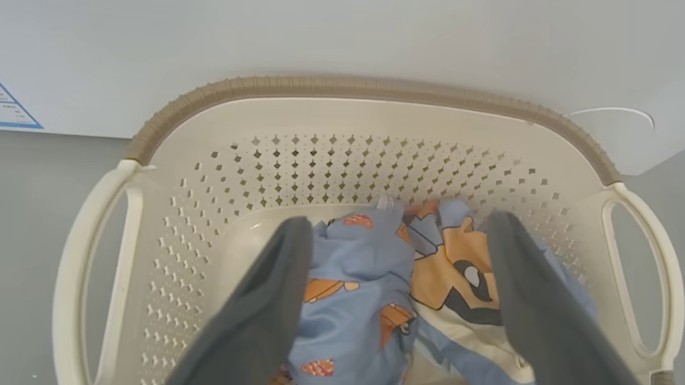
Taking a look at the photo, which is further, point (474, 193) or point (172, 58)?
point (474, 193)

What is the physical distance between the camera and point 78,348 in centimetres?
19.6

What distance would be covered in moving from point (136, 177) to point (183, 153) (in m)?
0.032

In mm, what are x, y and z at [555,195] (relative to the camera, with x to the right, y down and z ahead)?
(150, 3, 308)

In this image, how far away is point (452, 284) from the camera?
31.2 centimetres

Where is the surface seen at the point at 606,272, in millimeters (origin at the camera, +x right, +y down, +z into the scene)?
(166, 52, 272)

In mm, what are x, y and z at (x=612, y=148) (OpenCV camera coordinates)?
(230, -36, 360)

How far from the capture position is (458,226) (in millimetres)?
335

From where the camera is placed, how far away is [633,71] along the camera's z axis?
0.262m

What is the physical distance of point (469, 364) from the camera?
0.916 ft

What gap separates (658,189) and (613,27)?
0.977ft

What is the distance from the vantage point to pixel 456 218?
0.344 m

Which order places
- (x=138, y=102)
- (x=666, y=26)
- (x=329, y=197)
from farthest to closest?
(x=329, y=197) → (x=138, y=102) → (x=666, y=26)

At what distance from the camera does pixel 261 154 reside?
314 millimetres

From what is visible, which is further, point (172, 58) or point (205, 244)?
point (205, 244)

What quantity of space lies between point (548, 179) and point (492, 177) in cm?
4.4

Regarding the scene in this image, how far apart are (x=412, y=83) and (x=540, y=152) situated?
0.105 metres

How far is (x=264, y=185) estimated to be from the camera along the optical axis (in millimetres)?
346

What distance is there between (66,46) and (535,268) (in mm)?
267

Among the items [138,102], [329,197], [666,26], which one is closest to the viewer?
[666,26]

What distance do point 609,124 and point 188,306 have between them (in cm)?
32.2

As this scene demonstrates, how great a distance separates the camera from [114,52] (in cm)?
25.9

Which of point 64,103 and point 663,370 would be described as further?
point 64,103
